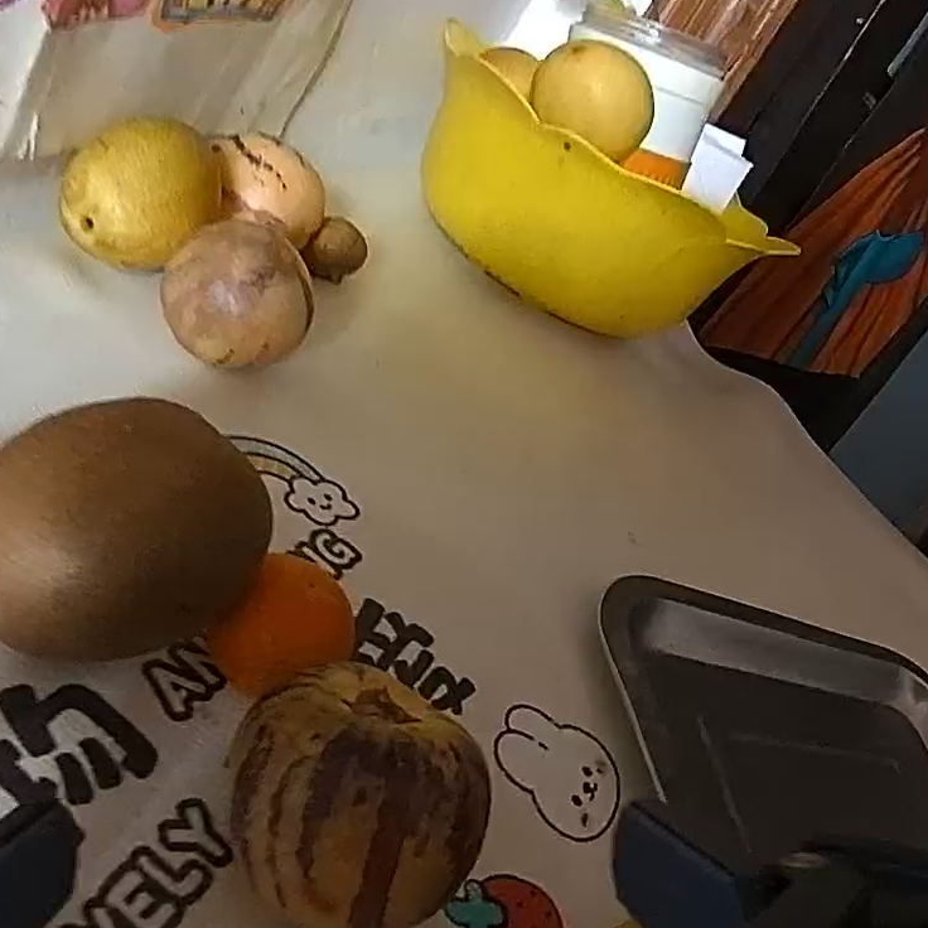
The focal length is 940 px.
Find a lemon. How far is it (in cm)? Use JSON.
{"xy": [141, 192], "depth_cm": 27.6}
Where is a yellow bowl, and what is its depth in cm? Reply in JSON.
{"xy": [570, 227], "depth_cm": 40.1}
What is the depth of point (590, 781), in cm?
23.9
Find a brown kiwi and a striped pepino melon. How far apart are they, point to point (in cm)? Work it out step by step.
Brown kiwi: at (112, 530), depth ≈ 16.3 cm
Striped pepino melon: at (358, 801), depth ≈ 14.5 cm
Offset in the image plane ≈ 6.2 cm
Depth offset = 16.3 - 14.5 = 1.8 cm
Distance = sqrt(offset in the image plane^2 + depth offset^2) = sqrt(6.2^2 + 1.8^2) = 6.5 cm
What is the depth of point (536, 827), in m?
0.219
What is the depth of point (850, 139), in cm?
71.5
